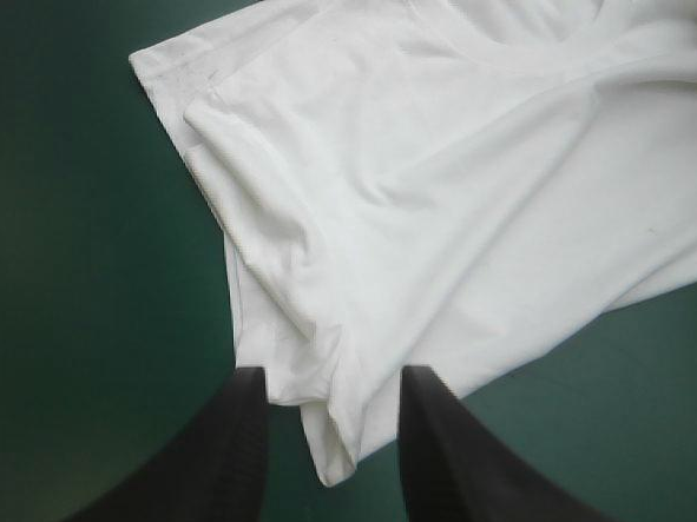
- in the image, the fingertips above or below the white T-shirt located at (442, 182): below
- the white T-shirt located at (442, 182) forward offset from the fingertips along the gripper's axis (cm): 28
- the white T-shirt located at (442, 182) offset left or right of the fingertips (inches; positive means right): +3
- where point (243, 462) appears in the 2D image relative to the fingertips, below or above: below
